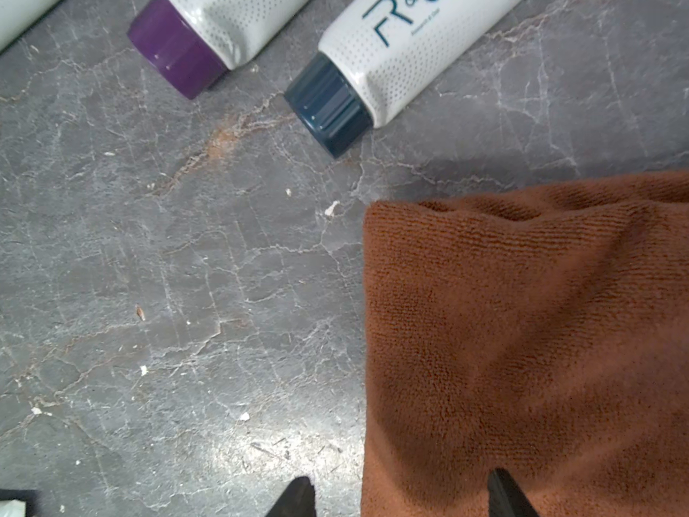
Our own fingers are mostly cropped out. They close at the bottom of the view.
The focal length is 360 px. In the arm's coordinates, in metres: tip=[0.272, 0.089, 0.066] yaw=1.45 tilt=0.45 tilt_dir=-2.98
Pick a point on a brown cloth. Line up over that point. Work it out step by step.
Brown cloth: pixel (618, 336)
Where the gripper would land: (412, 458)
Offset right in the image: about 0.066 m
Offset up in the image: about 0.041 m
Image right, in the arm's axes = (cos(yaw), sin(yaw)) = (cos(1.45), sin(1.45)) = (0.121, 0.993)
Image up, in the arm's axes = (-sin(yaw), cos(yaw)) = (-0.993, 0.121)
Move = offset right * image right + offset up * image up = 0.066 * (0.121, 0.993) + 0.041 * (-0.993, 0.121) = (-0.033, 0.070) m
Target = tip + move = (0.272, 0.089) + (-0.033, 0.070) = (0.239, 0.159) m
Length of the move = sqrt((-0.033)^2 + 0.070^2) = 0.077 m
Lined up to begin with (within 0.02 m)? 0.077 >= 0.02, so no
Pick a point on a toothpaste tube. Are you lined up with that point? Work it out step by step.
Toothpaste tube: pixel (197, 33)
Where the gripper would land: (412, 458)
Offset right in the image: about -0.075 m
Offset up in the image: about 0.136 m
Image right, in the arm's axes = (cos(yaw), sin(yaw)) = (cos(1.45), sin(1.45)) = (0.121, 0.993)
Image up, in the arm's axes = (-sin(yaw), cos(yaw)) = (-0.993, 0.121)
Move = offset right * image right + offset up * image up = -0.075 * (0.121, 0.993) + 0.136 * (-0.993, 0.121) = (-0.144, -0.058) m
Target = tip + move = (0.272, 0.089) + (-0.144, -0.058) = (0.128, 0.031) m
Length of the move = sqrt((-0.144)^2 + (-0.058)^2) = 0.155 m
Lined up (within 0.02 m)? 0.155 >= 0.02, so no
